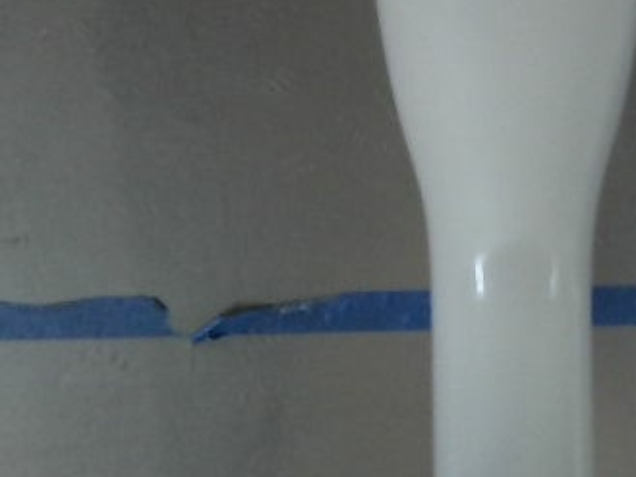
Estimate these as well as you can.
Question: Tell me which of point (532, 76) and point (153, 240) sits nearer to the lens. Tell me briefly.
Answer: Comparing how far point (532, 76) and point (153, 240) are from the camera, the nearer is point (532, 76).

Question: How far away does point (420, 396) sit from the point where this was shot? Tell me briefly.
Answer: Point (420, 396) appears at a camera distance of 8.3 inches.

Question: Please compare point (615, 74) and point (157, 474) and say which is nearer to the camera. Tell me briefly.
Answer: Comparing point (615, 74) and point (157, 474), the smaller distance from the camera belongs to point (615, 74).

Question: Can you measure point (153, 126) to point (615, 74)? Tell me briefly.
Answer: The distance separating point (153, 126) and point (615, 74) is roughly 4.1 inches.

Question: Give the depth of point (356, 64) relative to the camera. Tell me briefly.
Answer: Measured from the camera, point (356, 64) is 7.5 inches away.

